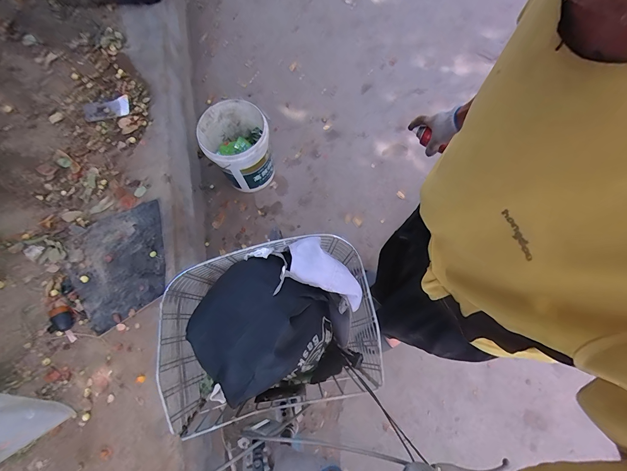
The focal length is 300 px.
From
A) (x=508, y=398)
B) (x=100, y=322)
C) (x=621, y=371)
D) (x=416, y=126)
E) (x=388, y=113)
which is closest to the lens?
(x=621, y=371)

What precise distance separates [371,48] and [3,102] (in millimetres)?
1725

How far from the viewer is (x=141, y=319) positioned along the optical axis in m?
0.899

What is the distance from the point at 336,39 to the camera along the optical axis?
1.805 m

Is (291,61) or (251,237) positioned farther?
(291,61)

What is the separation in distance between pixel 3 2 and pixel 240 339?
1.532 meters

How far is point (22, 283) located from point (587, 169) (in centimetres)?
124.3

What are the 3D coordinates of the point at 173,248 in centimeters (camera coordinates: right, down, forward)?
(-45.7, 4.2, 97.9)

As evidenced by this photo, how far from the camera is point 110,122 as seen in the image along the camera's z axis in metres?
1.094

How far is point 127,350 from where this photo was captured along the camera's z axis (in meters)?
0.871

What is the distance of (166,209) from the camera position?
1029 mm

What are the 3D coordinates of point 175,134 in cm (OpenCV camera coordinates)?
(-54.2, -39.3, 117.1)

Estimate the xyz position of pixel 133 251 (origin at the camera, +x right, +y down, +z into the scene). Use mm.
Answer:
(-573, 52, 954)

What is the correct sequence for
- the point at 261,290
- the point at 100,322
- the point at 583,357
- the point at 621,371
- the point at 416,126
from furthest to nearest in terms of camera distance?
the point at 100,322
the point at 416,126
the point at 261,290
the point at 583,357
the point at 621,371

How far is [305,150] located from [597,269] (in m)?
1.517

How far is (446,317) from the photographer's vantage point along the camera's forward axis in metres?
0.481

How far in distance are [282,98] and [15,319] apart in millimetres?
1482

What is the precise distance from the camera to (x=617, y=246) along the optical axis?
16.1 cm

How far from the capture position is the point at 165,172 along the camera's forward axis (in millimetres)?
1074

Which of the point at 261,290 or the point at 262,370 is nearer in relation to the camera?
the point at 262,370

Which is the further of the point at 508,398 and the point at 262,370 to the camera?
the point at 508,398

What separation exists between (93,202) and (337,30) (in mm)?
1658

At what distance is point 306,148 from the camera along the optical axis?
160.9 centimetres
